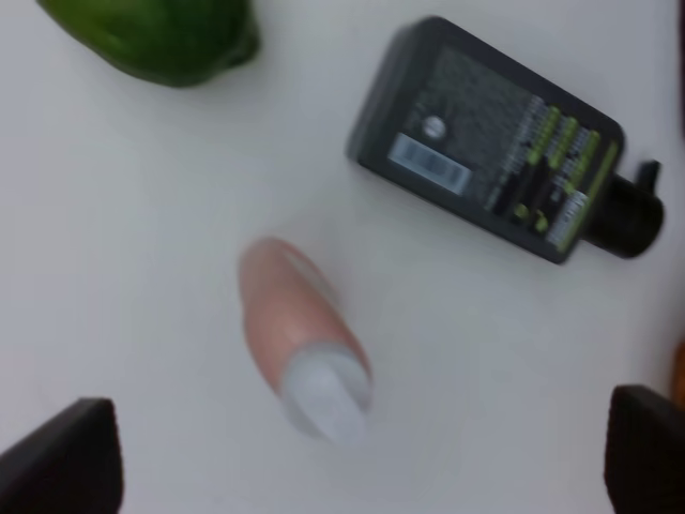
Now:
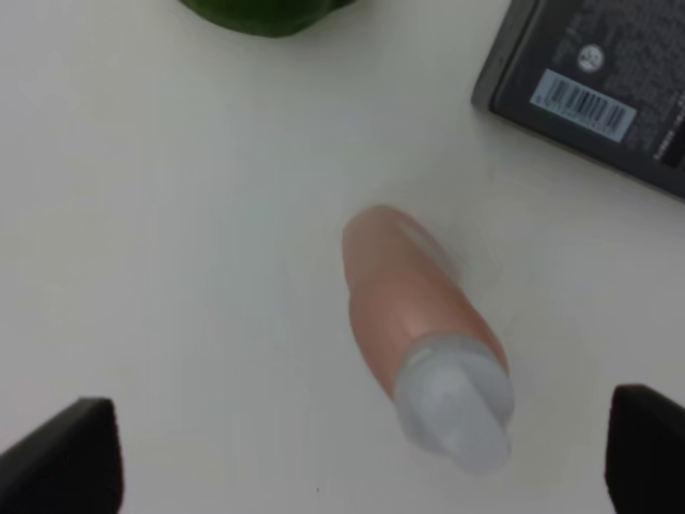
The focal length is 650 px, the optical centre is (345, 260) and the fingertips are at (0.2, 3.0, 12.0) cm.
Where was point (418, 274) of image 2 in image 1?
[299, 294]
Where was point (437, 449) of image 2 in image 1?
[315, 432]
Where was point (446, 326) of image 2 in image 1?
[320, 335]
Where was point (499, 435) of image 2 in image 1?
[359, 418]
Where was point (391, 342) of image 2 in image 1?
[276, 348]
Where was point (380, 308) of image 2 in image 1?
[268, 321]
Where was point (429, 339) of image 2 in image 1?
[307, 345]
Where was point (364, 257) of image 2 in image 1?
[255, 279]
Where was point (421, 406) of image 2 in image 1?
[299, 396]
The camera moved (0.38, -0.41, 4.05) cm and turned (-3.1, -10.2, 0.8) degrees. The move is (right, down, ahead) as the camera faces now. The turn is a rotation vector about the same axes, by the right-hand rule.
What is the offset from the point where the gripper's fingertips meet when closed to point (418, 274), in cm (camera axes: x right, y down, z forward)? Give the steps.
Match in image 1: (299, 294)
Lens distortion: small
Without the rotation = (299, 294) rotated by (3.1, 10.2, -0.8) degrees = (415, 259)
Shift in y = 259 − 274 = -15 px
Pixels from centre = 259 − 260 = -1 px
Depth = (focal length × move down − pixels from centre × move ahead) ÷ shift = (650 × (-0.41) − (-1) × 4.05) ÷ (-15) = (-266.5 − (-4.05)) ÷ (-15) = -262.45 ÷ (-15) = 17.5 cm
Right of the camera = (x − centre x) × depth ÷ focal length = (418 − 345) × 17.5 ÷ 650 = 2.0 cm
Down from the camera = (y − centre y) × depth ÷ focal length = (274 − 260) × 17.5 ÷ 650 = 0.4 cm
From the fingertips = (right, down, depth) − fingertips = (2.0, 0.4, 17.5) − (0.2, 3.0, 12.0) = (1.8, -2.6, 5.5) cm
Would closing now pinch that exact spot? no
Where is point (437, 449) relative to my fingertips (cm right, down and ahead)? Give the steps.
Match in image 1: (315, 432)
Lens distortion: small
Without the rotation = (315, 432) rotated by (3.1, 10.2, -0.8) degrees = (433, 396)
Shift in y = 396 − 449 = -53 px
Pixels from centre = 396 − 260 = 136 px
Depth = (focal length × move down − pixels from centre × move ahead) ÷ shift = (650 × (-0.41) − 136 × 4.05) ÷ (-53) = (-266.5 − 550.8) ÷ (-53) = -817.3 ÷ (-53) = 15.4 cm
Right of the camera = (x − centre x) × depth ÷ focal length = (437 − 345) × 15.4 ÷ 650 = 2.2 cm
Down from the camera = (y − centre y) × depth ÷ focal length = (449 − 260) × 15.4 ÷ 650 = 4.5 cm
From the fingertips = (right, down, depth) − fingertips = (2.2, 4.5, 15.4) − (0.2, 3.0, 12.0) = (2.0, 1.5, 3.4) cm
Would closing now pinch that exact spot? no
